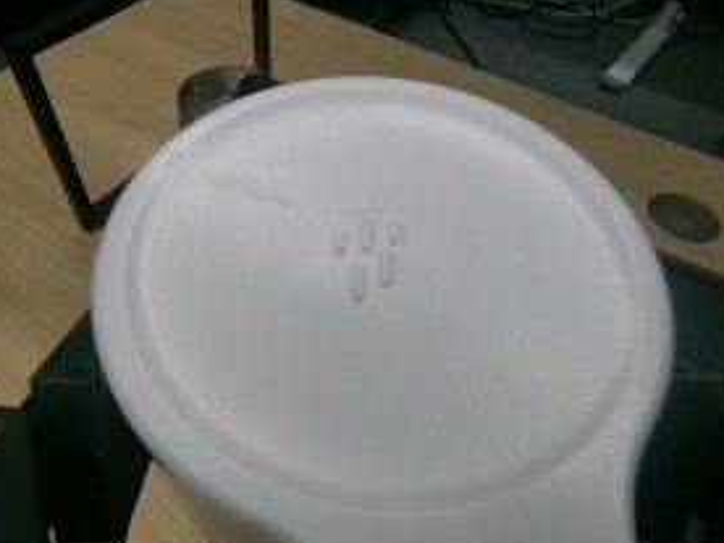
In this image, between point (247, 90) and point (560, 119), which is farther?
point (560, 119)

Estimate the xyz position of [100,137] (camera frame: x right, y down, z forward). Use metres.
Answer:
(-0.211, -0.108, 0.437)

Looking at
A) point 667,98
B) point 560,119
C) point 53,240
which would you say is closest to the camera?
point 53,240

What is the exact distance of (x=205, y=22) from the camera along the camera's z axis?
1.839 feet

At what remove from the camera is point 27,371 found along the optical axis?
12.06 inches

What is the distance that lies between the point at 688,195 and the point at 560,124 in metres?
0.111

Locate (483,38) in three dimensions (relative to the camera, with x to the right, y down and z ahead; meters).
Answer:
(0.370, -0.723, 1.816)

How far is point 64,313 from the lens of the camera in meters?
0.332

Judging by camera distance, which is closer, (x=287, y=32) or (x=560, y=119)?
(x=560, y=119)

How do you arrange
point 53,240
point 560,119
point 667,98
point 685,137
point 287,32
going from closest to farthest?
point 53,240, point 560,119, point 287,32, point 685,137, point 667,98

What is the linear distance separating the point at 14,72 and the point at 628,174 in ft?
1.420

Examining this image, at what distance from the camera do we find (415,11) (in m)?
1.864

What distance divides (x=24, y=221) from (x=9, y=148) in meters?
0.087

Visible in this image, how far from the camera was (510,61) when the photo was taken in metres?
1.741

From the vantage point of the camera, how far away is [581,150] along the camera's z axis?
48.4 centimetres

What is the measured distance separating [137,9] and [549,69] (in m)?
1.430

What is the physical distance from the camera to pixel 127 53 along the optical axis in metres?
0.513

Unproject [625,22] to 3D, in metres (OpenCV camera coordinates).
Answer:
(0.838, -0.804, 1.944)

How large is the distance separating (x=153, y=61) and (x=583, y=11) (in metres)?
1.826

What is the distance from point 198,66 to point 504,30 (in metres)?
1.578

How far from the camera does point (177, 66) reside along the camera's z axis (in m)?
0.506

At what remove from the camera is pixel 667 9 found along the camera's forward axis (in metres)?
1.849
